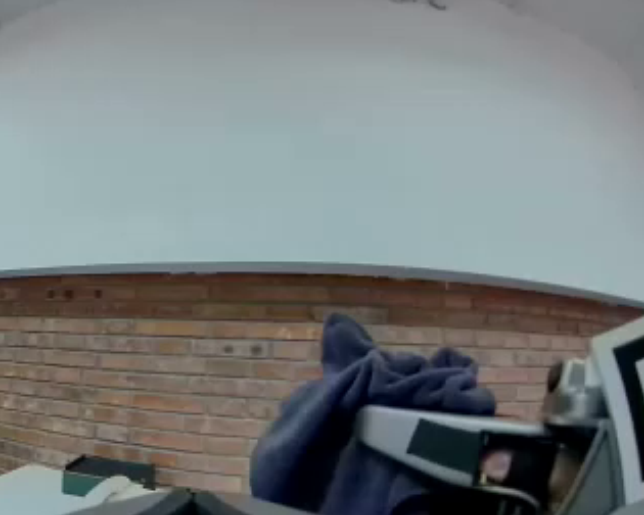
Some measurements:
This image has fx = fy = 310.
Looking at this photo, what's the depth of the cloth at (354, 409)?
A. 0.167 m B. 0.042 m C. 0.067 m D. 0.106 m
A. 0.167 m
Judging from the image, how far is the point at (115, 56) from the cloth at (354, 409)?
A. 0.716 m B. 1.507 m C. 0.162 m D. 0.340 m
B. 1.507 m
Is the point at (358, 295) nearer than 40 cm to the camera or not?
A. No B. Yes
A. No
